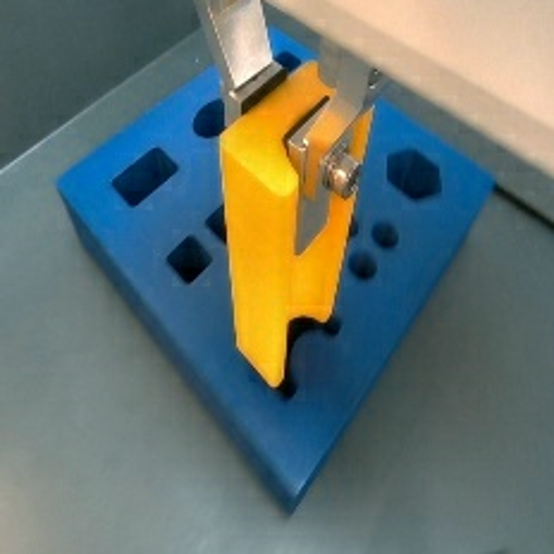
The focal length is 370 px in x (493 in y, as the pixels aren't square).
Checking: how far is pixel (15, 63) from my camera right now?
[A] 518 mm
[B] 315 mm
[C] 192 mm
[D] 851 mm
[B] 315 mm
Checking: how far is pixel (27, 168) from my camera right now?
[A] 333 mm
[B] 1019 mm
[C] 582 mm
[A] 333 mm
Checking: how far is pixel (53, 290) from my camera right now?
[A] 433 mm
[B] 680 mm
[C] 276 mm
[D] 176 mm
[C] 276 mm
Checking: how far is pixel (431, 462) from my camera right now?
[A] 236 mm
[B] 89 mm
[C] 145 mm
[A] 236 mm
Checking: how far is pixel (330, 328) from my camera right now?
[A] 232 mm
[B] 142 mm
[A] 232 mm
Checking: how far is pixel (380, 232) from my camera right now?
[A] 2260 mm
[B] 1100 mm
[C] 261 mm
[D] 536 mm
[C] 261 mm
